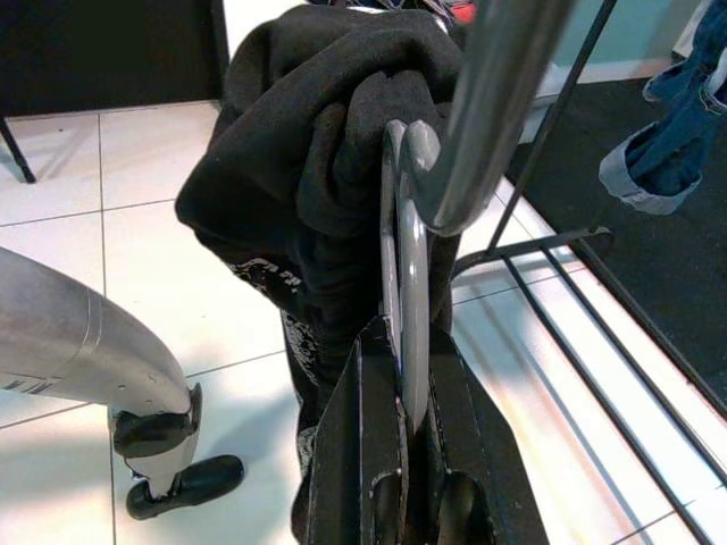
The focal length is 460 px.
In this image, the depth of pixel (x=628, y=192) is roughly 59.6 centimetres.
In this image, the depth of pixel (x=389, y=34) is roughly 11.6 centimetres.
In this image, the depth of pixel (x=97, y=479) is roughly 75.4 centimetres.
In this image, the depth of pixel (x=517, y=50) is roughly 5.9 centimetres.
